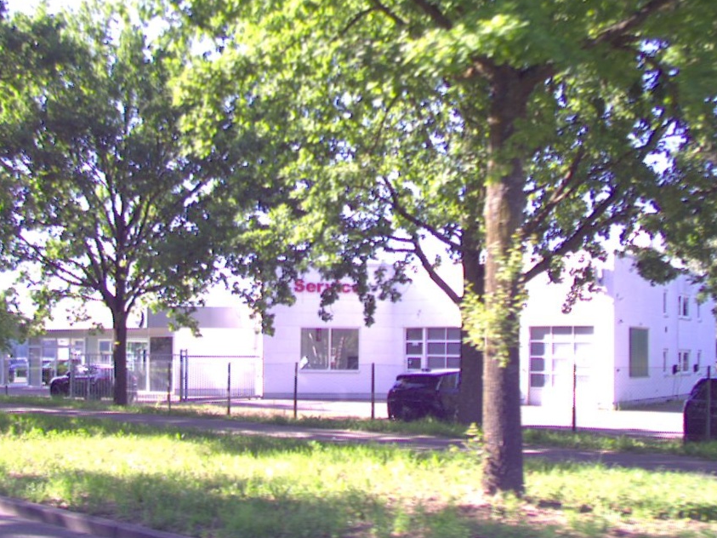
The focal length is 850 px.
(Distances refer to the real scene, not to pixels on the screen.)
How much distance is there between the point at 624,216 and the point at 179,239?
10.6m

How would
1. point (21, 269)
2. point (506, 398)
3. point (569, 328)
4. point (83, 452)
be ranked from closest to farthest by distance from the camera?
point (506, 398) < point (83, 452) < point (21, 269) < point (569, 328)

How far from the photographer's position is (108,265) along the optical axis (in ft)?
78.0

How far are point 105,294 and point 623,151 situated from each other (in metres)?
15.4

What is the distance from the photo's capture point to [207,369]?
43809 mm

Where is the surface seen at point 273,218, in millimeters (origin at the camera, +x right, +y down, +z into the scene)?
(-1778, -1013, 17642)

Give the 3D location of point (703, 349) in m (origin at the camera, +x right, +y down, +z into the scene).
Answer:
(18.79, 4.32, 47.22)

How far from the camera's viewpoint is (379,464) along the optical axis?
35.0ft

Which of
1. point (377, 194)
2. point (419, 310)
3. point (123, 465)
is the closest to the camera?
point (123, 465)

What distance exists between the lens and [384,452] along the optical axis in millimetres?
11656

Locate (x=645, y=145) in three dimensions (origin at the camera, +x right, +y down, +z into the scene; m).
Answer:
(4.60, -1.90, 14.14)

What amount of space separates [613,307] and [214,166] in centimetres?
2028

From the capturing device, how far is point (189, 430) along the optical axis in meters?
15.7

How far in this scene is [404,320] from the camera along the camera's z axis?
135ft

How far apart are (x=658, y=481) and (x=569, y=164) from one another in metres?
8.28

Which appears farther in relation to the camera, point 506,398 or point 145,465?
point 145,465

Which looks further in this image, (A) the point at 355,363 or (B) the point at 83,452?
(A) the point at 355,363

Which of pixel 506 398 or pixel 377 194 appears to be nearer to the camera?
pixel 506 398

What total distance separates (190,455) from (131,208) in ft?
47.3

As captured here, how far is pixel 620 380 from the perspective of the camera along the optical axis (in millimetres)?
35782

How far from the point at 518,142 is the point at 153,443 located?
7658 mm

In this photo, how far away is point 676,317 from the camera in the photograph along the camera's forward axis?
4301 cm

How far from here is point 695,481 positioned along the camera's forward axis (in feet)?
29.1
